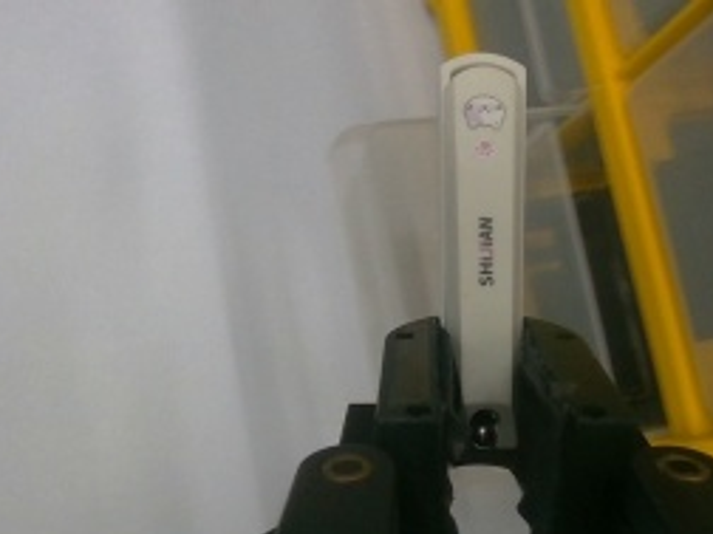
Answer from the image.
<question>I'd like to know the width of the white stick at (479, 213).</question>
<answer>about 0.011 m</answer>
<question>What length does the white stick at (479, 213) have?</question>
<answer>about 0.052 m</answer>
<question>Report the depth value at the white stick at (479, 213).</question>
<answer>about 0.083 m</answer>
